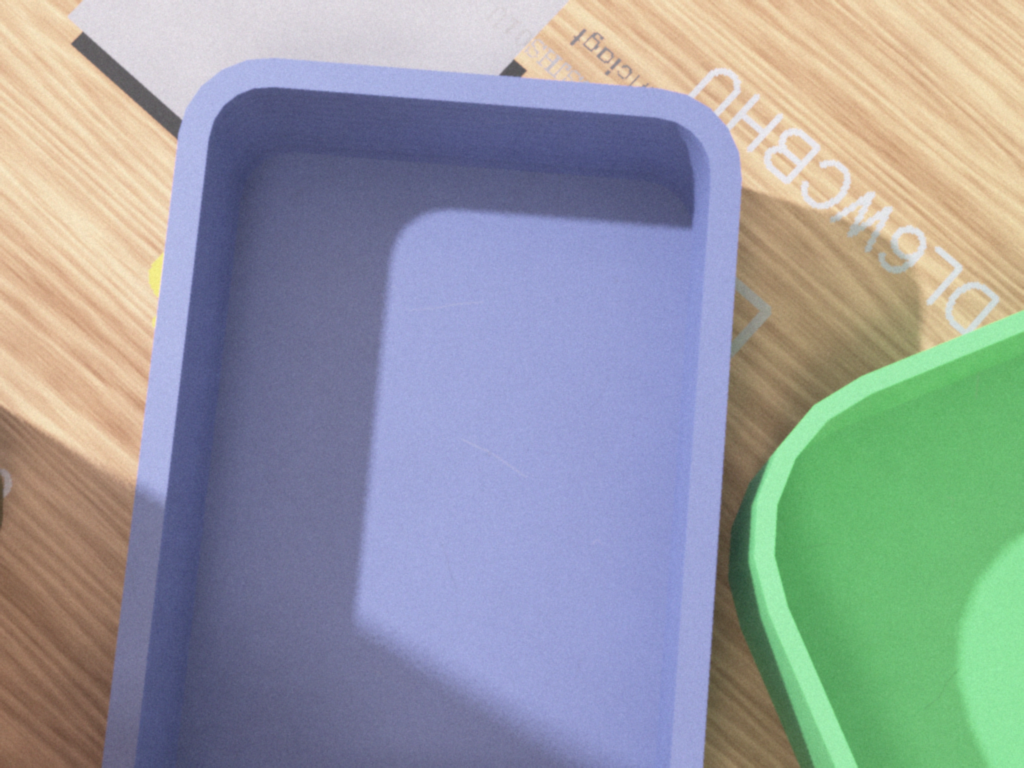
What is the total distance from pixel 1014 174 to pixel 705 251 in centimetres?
9.0

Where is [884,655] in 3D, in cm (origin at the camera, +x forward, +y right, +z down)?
(40.8, 7.7, 5.6)

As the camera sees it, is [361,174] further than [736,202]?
Yes

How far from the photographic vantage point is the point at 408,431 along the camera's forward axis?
1.369 ft

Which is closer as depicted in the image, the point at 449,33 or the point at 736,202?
the point at 736,202

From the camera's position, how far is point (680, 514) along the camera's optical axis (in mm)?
390

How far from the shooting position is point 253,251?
42.5cm

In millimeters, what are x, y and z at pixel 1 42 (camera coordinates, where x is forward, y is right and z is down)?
(437, -113, -76)

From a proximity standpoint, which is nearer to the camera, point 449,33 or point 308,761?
point 308,761

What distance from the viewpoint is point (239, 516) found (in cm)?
41.4

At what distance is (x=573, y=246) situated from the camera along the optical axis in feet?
1.393

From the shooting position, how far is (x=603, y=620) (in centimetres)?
41.0

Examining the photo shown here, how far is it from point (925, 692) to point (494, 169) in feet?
0.471

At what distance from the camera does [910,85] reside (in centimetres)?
43.4

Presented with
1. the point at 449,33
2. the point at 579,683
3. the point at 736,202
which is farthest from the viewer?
the point at 449,33

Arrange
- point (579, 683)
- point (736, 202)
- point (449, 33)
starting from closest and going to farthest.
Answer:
point (736, 202), point (579, 683), point (449, 33)

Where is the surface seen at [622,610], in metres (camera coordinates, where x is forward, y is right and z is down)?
(0.410, 0.023, 0.047)

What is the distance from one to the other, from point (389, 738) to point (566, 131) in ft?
0.425

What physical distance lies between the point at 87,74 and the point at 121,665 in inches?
5.57

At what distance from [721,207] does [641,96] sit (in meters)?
0.027

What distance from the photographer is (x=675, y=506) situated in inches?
16.02

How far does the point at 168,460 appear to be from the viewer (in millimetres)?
373

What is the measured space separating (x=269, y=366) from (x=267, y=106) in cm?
5.7
